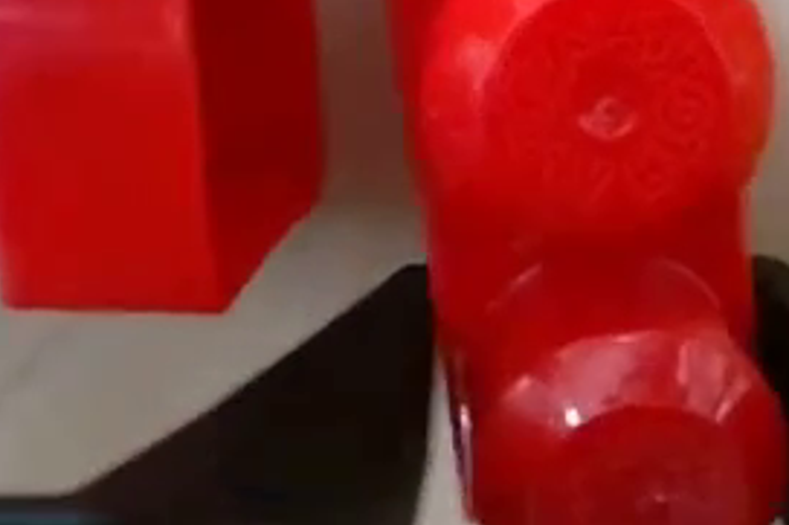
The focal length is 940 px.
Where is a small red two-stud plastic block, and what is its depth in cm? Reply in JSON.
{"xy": [584, 53], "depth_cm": 6.3}
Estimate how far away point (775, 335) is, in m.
0.092
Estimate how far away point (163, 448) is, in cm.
6.5
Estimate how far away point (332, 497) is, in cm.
6.4
